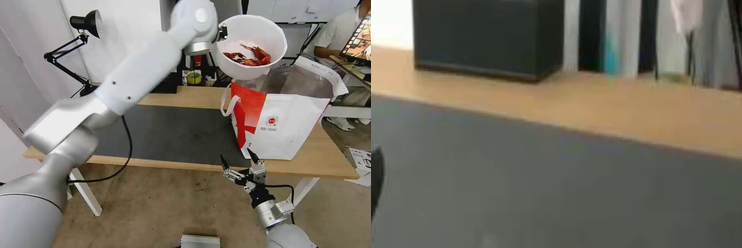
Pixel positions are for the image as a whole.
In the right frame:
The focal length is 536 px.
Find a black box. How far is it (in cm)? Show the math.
Position in the image: (489, 30)
Edge pixels: (413, 27), (563, 35)
Size in pixels = √((563 - 413)² + (35 - 27)²) = 150 px
True size ≈ 22.4 cm
Depth = focal length · true size / size in pixels = 536 · 22.4 / 150 = 80.0 cm
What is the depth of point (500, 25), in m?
0.76
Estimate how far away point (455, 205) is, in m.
0.43
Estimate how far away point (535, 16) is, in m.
0.74
